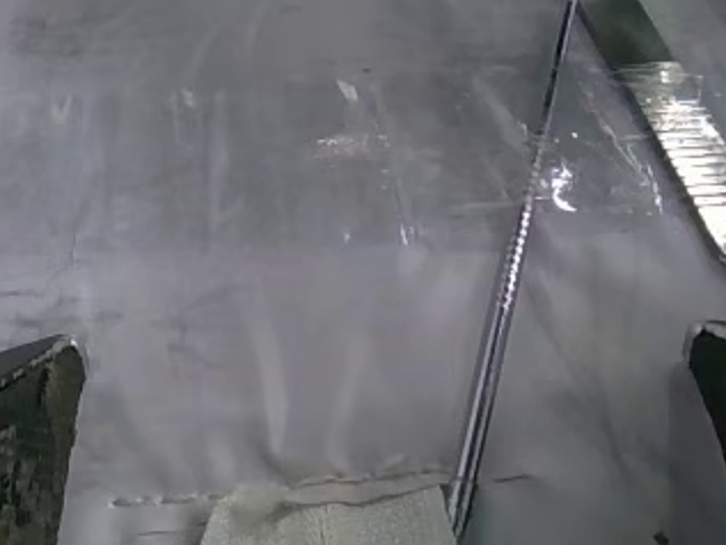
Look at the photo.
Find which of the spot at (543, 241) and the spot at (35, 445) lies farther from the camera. spot at (543, 241)
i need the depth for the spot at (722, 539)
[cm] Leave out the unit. 9.6
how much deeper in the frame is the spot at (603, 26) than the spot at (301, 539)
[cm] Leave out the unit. 6.4
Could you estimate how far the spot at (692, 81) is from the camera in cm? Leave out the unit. 14.7
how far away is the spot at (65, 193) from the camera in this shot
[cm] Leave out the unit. 12.4
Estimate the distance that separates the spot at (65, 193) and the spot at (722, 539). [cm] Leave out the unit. 9.2
